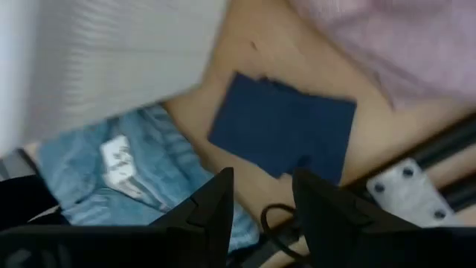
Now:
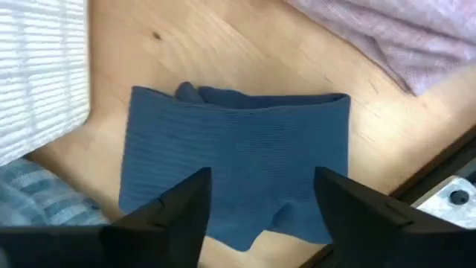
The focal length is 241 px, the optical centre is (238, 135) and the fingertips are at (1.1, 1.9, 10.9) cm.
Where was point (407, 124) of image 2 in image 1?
[389, 128]
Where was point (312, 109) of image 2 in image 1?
[334, 107]
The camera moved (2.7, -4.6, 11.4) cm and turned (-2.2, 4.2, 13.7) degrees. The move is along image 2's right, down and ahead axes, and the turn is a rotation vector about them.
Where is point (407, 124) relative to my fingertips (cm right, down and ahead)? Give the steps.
In image 1: (389, 128)
Lens distortion: small
Without the rotation = (389, 128) rotated by (2.2, -4.2, -13.7) degrees = (359, 87)
Disparity in x = 359 − 407 = -48 px
Pixels from centre = 359 − 238 = 121 px
Depth = (focal length × move right − pixels from centre × move ahead) / disparity = (241 × 2.7 − 121 × 11.4) / (-48) = (650.7 − 1379.4) / (-48) = -728.7 / (-48) = 15.2 cm
Right of the camera = (x − centre x) × depth / focal length = (407 − 238) × 15.2 / 241 = 10.7 cm
Down from the camera = (y − centre y) × depth / focal length = (124 − 135) × 15.2 / 241 = -0.7 cm
From the fingertips = (right, down, depth) − fingertips = (10.7, -0.7, 15.2) − (1.1, 1.9, 10.9) = (9.6, -2.6, 4.3) cm
Between the fingers? no
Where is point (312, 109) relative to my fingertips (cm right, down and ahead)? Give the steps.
In image 1: (334, 107)
Lens distortion: small
Without the rotation = (334, 107) rotated by (2.2, -4.2, -13.7) degrees = (305, 79)
Disparity in y = 79 − 109 = -30 px
Pixels from centre = 79 − 135 = -56 px
Depth = (focal length × move down − pixels from centre × move ahead) / disparity = (241 × (-4.6) − (-56) × 11.4) / (-30) = (-1108.6 − (-638.4)) / (-30) = -470.2 / (-30) = 15.7 cm
Right of the camera = (x − centre x) × depth / focal length = (312 − 238) × 15.7 / 241 = 4.8 cm
Down from the camera = (y − centre y) × depth / focal length = (109 − 135) × 15.7 / 241 = -1.7 cm
From the fingertips = (right, down, depth) − fingertips = (4.8, -1.7, 15.7) − (1.1, 1.9, 10.9) = (3.7, -3.6, 4.8) cm
Between the fingers? no
